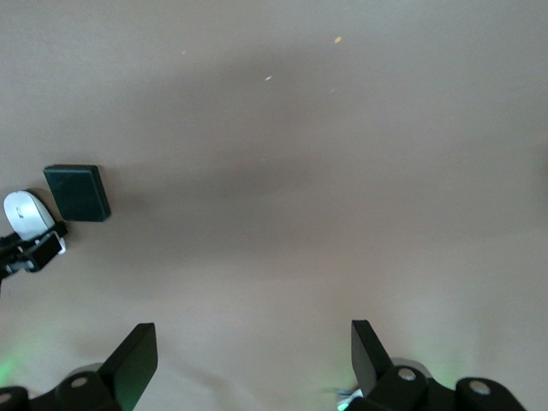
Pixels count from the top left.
The phone at (77, 192) lies roughly forty centimetres from the fingertips.
